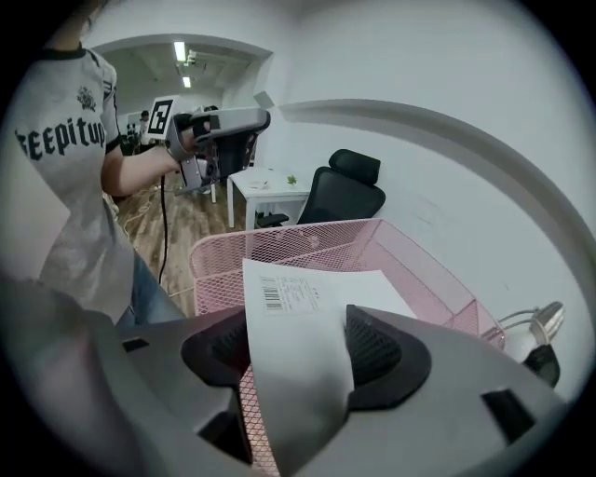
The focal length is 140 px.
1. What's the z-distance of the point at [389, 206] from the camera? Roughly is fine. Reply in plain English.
The photo places the point at [389, 206] at a depth of 31 in.
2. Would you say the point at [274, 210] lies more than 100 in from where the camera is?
No
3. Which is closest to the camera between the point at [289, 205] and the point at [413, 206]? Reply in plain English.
Of the point at [289, 205] and the point at [413, 206], the shallower in depth is the point at [413, 206].
